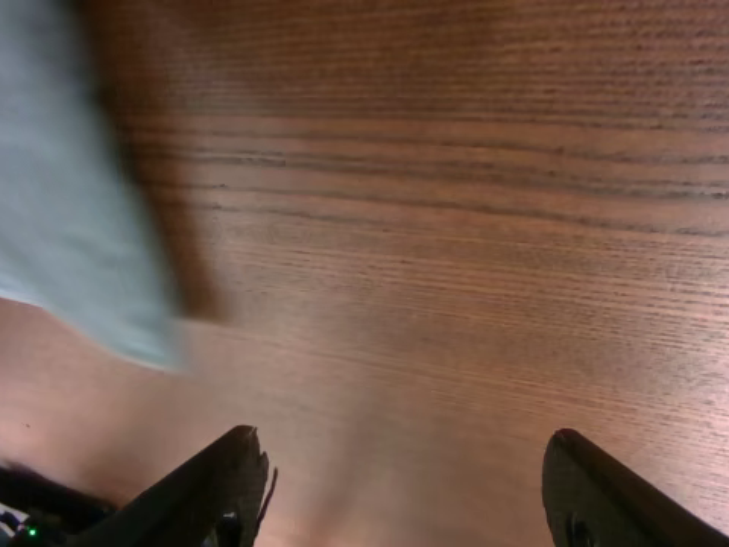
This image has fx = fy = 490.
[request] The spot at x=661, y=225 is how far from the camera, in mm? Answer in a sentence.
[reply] The spot at x=661, y=225 sits 130 millimeters from the camera.
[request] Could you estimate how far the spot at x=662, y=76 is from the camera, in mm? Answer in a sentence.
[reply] From where the picture was taken, the spot at x=662, y=76 is about 112 millimeters away.
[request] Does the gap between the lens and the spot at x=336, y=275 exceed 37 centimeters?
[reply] No.
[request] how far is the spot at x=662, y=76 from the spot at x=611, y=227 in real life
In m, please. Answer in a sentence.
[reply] The spot at x=662, y=76 lies at a distance from the spot at x=611, y=227 of about 0.042 meters.
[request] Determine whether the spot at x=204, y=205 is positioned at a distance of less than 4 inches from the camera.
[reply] No.
